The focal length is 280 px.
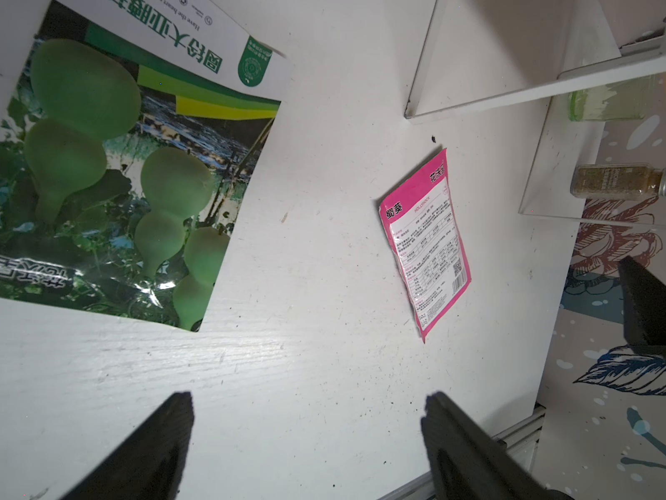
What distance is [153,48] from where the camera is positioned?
5.51 inches

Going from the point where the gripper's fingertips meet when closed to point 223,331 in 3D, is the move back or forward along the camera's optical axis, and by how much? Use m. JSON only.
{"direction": "forward", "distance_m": 0.095}

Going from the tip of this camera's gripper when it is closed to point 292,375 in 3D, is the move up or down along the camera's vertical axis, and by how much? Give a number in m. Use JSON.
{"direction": "down", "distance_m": 0.050}

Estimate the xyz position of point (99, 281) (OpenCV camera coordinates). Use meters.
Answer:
(-0.127, 0.016, 0.141)

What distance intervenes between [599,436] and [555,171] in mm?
529

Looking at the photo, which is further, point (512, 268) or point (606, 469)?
point (606, 469)

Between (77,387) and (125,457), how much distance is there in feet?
0.417

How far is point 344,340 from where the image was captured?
0.265 m

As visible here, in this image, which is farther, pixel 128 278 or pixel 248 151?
pixel 248 151

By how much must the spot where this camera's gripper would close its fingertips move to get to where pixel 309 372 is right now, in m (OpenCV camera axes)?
(-0.014, 0.051, 0.150)

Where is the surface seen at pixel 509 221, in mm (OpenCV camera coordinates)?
(251, -39, 427)

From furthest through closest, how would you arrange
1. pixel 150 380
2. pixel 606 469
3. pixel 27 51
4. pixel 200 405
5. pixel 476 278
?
pixel 606 469 → pixel 476 278 → pixel 200 405 → pixel 150 380 → pixel 27 51

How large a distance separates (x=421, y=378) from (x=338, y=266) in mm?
202

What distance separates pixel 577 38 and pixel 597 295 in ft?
1.559

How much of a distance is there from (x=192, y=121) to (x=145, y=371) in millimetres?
145

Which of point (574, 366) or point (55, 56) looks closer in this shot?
point (55, 56)

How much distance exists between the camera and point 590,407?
0.648m

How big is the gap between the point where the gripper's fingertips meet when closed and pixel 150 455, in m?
0.047

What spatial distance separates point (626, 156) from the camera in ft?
2.072

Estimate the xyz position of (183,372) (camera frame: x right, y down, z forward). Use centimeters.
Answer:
(-10.0, 7.6, 17.9)

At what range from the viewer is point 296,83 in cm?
19.3

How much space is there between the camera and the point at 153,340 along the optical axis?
16.5 cm

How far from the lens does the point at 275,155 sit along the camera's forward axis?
193mm

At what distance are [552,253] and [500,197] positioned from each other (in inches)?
9.57

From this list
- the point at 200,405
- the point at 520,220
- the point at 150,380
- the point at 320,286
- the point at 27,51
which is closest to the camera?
the point at 27,51

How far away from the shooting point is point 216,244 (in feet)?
0.574

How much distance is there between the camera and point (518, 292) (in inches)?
19.29
